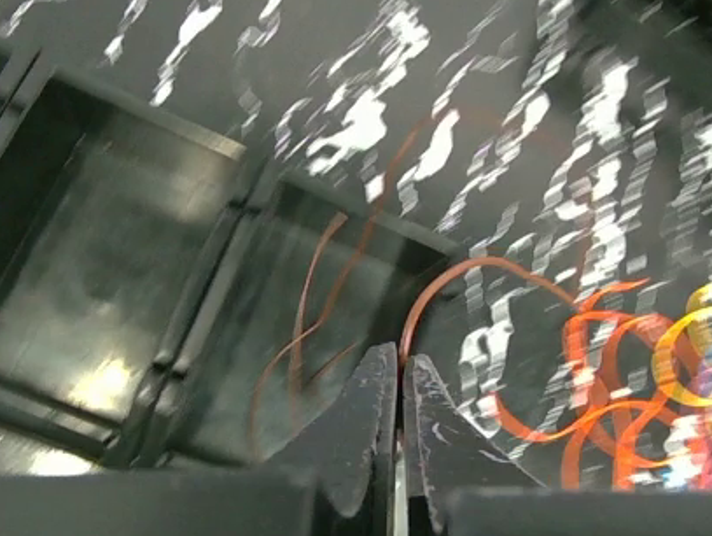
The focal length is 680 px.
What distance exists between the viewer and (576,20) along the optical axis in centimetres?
51.7

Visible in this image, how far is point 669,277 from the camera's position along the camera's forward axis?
48.2 cm

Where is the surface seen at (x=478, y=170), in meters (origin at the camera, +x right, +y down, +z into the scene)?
(0.085, -0.067, 0.471)

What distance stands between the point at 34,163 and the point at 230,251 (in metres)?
0.119

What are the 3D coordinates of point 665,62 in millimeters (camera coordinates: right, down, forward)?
(223, -149, 476)

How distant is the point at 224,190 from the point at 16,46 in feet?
0.429

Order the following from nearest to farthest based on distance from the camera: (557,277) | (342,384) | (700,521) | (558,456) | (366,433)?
(700,521), (366,433), (342,384), (558,456), (557,277)

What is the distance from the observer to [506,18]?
1.655ft

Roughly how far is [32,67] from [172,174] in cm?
9.8

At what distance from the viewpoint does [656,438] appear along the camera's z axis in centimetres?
45.0

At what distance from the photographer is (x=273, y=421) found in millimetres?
404

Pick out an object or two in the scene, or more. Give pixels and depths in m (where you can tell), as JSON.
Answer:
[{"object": "thin orange-red cable", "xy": [467, 267]}, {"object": "black two-compartment bin", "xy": [245, 174], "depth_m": 0.356}]

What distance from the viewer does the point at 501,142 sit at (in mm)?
479

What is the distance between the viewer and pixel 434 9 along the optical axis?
0.494 metres

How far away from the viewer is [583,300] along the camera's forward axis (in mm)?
464

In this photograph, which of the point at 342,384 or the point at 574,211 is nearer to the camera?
the point at 342,384

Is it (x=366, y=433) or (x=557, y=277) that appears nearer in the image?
(x=366, y=433)

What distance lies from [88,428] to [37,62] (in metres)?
0.180
